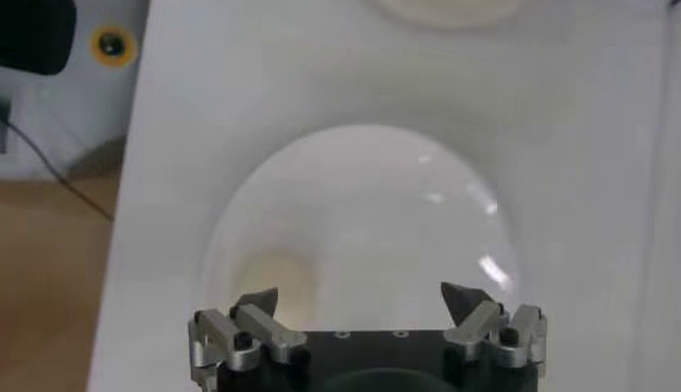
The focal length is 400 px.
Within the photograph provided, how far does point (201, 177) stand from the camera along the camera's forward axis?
1.225ft

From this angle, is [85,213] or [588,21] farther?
[85,213]

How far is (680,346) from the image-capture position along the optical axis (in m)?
0.486

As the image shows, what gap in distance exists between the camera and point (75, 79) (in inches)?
32.40

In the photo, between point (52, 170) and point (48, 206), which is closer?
point (52, 170)

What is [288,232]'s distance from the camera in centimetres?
38.6

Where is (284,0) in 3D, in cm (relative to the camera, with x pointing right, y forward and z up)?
(-5.5, 39.6, 19.1)

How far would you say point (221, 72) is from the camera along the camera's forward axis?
14.99 inches

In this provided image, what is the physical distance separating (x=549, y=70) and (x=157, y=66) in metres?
0.417

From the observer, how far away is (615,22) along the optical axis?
48.1 cm

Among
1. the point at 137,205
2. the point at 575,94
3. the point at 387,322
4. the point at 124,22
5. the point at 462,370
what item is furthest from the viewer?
the point at 124,22

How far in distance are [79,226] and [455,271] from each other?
0.989m

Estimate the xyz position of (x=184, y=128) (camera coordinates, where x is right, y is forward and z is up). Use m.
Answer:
(-0.143, 0.371, 0.062)

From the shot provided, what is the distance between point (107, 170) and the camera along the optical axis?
1034 mm

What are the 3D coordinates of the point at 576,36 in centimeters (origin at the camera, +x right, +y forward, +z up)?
(27.7, 46.9, 18.7)

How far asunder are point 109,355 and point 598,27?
2.057 ft

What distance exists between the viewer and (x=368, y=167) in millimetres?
400

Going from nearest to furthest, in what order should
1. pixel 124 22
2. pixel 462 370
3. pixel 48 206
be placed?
pixel 462 370 → pixel 124 22 → pixel 48 206

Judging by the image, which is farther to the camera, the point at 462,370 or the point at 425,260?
the point at 425,260

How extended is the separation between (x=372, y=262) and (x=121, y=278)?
232 millimetres

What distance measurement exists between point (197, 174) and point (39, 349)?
38.42 inches

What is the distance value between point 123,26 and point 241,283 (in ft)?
2.384

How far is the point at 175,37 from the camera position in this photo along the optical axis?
37.3cm
